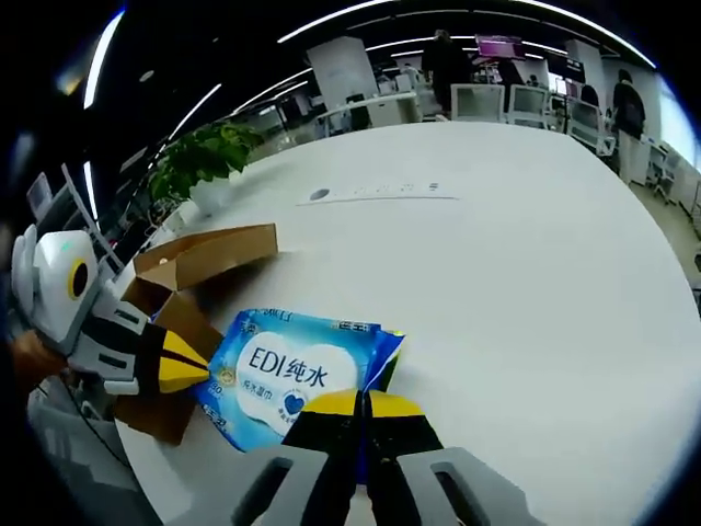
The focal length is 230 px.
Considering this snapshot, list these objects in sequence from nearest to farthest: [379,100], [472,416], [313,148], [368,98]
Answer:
[472,416], [313,148], [379,100], [368,98]

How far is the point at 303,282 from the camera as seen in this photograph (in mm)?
263

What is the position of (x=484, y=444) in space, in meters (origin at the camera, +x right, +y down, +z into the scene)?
(0.081, 0.106, 0.108)

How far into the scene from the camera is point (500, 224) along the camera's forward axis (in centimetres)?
23.8

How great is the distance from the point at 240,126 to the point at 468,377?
810 mm

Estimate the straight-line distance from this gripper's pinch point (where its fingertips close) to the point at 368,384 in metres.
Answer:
0.01

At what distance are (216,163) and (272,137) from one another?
5.17 m

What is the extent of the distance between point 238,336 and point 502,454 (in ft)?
0.75

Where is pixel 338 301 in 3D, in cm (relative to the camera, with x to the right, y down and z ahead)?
(-2.2, 2.0, 22.8)

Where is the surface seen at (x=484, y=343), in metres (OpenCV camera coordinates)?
(0.096, 0.048, 0.157)

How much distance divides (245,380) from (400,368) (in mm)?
122

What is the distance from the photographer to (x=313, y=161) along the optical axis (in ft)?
2.07

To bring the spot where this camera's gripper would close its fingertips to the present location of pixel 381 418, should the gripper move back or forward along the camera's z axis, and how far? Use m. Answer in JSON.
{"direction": "back", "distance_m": 0.051}

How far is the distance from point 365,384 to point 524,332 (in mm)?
132

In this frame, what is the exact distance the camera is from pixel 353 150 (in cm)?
60.2

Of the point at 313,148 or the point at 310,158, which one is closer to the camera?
the point at 310,158

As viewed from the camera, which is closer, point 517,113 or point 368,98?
point 517,113

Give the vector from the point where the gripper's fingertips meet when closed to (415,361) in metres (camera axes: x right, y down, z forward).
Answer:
(0.030, 0.005, 0.039)

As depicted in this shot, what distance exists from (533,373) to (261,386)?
0.669 feet

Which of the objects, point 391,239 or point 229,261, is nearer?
point 229,261

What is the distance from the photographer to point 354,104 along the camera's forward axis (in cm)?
272.9

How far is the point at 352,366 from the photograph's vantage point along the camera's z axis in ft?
0.48

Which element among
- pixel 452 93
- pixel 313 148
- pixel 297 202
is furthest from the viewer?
pixel 452 93

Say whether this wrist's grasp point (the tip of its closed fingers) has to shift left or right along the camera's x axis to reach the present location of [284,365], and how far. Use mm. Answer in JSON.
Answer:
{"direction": "left", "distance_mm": 68}

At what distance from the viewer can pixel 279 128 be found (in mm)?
4439

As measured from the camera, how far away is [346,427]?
0.229 feet

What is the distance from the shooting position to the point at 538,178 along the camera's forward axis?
286mm
